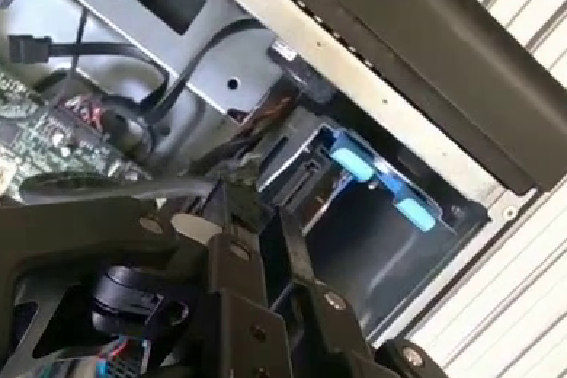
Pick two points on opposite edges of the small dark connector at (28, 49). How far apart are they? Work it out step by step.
Actual span ≈ 2.0 cm
Endpoints: (9, 49), (51, 49)
Apparent span = 51 - 9 = 42 px
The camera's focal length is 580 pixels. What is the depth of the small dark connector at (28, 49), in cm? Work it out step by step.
Depth = focal length * actual span / apparent span = 580 * 2.0 / 42 = 27.6 cm
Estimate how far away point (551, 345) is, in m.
0.421
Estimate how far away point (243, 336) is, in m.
0.087
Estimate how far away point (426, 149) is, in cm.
19.0
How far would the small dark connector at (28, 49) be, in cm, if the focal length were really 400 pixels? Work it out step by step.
Depth = focal length * actual span / apparent span = 400 * 2.0 / 42 = 19.0 cm
